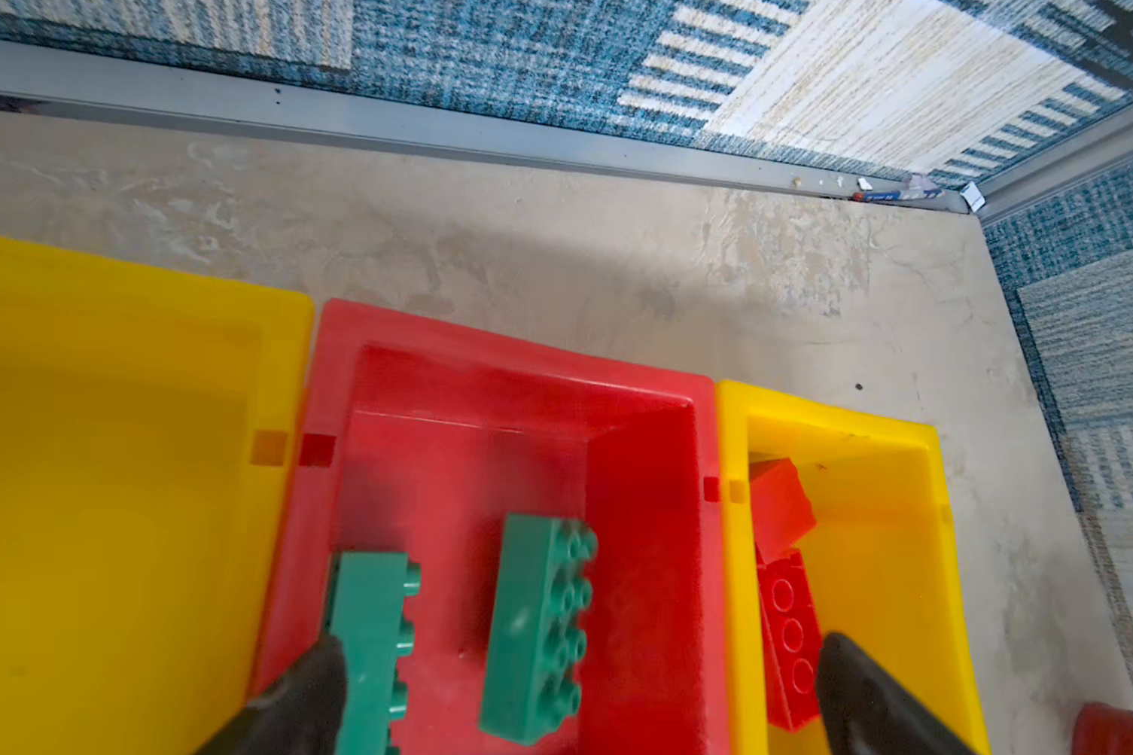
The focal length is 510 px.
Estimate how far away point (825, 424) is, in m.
0.19
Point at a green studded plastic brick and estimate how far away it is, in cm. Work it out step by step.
Position in the image: (535, 643)
Edge pixels: (492, 625), (586, 637)
Apparent size = sqrt((586 - 492)^2 + (637 - 625)^2) = 95 px
Real size ≈ 3.2 cm
Depth = focal length * real size / apparent size = 510 * 3.2 / 95 = 17.2 cm
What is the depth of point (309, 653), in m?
0.08
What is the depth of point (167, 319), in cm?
11.1
